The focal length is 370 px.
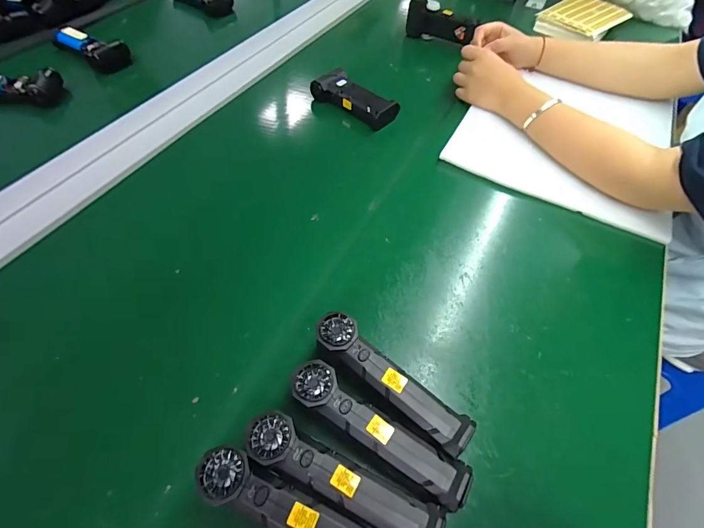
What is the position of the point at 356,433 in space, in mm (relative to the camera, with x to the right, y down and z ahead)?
(4, 133, 286)

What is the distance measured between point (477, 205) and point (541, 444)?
0.298 meters

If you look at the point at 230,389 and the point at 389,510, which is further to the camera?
the point at 230,389

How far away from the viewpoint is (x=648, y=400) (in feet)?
1.189

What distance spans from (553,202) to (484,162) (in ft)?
0.373

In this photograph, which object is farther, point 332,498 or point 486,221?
point 486,221

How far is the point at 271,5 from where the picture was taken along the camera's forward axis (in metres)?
1.189

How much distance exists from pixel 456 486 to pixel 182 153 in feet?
3.252

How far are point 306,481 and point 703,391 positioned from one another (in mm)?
809

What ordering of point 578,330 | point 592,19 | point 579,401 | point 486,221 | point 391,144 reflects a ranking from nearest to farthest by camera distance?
point 579,401 → point 578,330 → point 486,221 → point 391,144 → point 592,19

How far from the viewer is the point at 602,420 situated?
13.80 inches

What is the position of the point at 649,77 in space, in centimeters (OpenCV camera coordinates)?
(52.1, -32.6, 64.0)

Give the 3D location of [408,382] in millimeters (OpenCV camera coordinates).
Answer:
(48, 101, 311)

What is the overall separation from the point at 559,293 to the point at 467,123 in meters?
0.307

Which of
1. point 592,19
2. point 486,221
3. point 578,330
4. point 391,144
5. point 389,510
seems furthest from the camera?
point 592,19

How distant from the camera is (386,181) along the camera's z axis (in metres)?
0.541

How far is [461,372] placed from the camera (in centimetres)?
37.4

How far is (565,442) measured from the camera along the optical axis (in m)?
0.339

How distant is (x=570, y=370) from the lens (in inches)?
15.03

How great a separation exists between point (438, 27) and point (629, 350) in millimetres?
711

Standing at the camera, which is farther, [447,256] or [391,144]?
[391,144]

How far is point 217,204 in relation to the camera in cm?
100.3

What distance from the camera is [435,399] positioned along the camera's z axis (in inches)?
12.01
